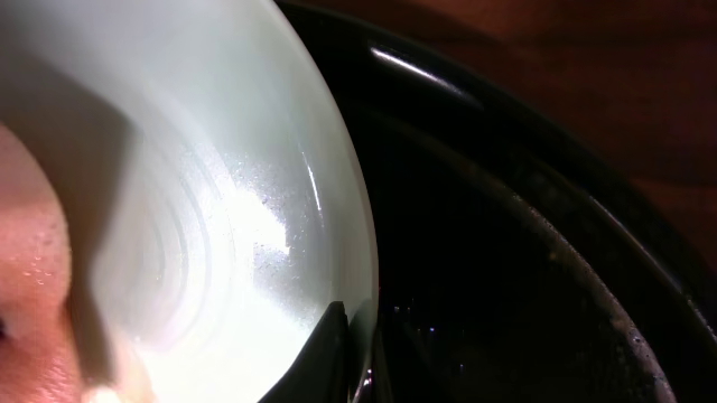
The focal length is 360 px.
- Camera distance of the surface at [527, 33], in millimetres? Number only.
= 96
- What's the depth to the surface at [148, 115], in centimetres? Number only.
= 10.4
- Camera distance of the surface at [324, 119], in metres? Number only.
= 0.092
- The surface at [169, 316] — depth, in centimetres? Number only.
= 11.5
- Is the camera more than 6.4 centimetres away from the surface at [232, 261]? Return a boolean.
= true
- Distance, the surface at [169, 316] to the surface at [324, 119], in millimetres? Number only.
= 80
